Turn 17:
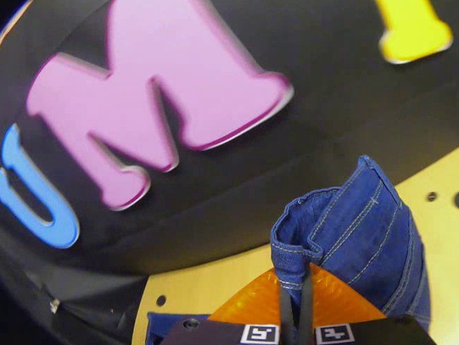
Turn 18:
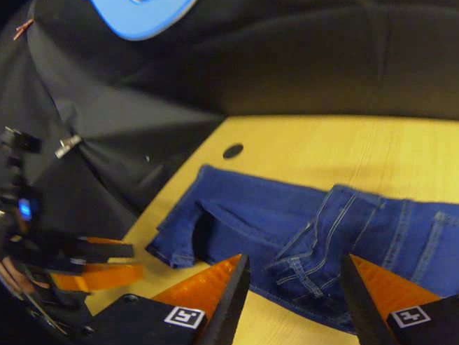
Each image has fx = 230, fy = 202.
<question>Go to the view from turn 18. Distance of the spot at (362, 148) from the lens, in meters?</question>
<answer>0.350</answer>
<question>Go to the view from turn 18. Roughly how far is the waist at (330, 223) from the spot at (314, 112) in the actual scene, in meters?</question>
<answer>0.276</answer>
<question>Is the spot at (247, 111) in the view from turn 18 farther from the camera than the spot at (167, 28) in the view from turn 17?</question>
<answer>yes</answer>
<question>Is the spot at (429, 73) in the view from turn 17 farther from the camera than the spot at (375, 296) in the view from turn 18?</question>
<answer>yes</answer>
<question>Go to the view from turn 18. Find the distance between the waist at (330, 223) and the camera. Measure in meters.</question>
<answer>0.282</answer>
